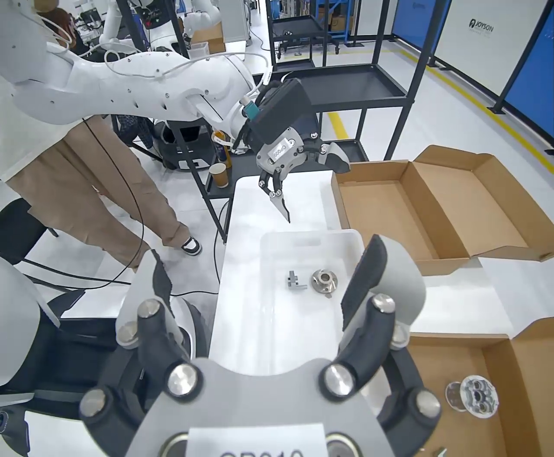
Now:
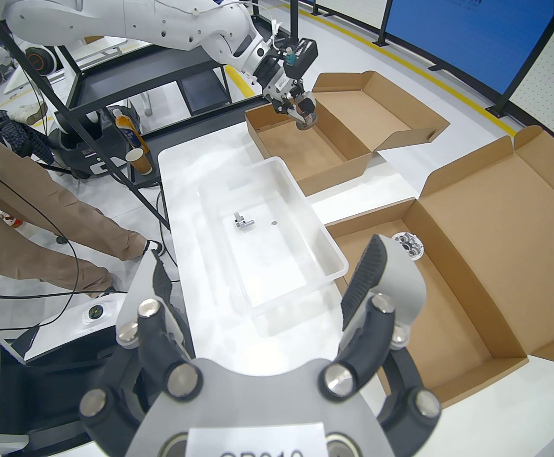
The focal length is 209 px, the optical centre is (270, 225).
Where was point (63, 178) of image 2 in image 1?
[155, 163]
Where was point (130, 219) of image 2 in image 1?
[194, 218]
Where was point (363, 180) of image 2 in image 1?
[448, 281]
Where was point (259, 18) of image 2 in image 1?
[376, 68]
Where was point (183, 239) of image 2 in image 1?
[230, 274]
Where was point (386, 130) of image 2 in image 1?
[493, 231]
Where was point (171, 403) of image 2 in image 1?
on the gripper
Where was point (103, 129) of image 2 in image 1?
[200, 133]
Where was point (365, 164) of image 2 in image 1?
[457, 265]
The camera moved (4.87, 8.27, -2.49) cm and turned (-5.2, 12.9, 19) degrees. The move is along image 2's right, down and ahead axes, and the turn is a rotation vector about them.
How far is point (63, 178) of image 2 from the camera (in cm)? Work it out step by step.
Same point in image 1: (155, 163)
Lens distortion: too large to triangulate
Depth by eye ≈ 149.2 cm
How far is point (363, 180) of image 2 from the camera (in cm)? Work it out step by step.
Same point in image 1: (448, 281)
Lens distortion: too large to triangulate
Depth by eye ≈ 52.6 cm
